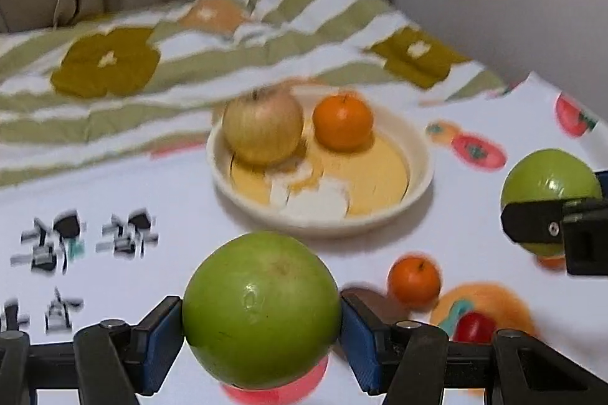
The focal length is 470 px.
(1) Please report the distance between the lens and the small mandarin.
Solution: 300 millimetres or so.
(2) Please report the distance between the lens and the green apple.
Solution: 124 millimetres or so.
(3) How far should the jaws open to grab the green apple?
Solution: The green apple: about 48 millimetres.
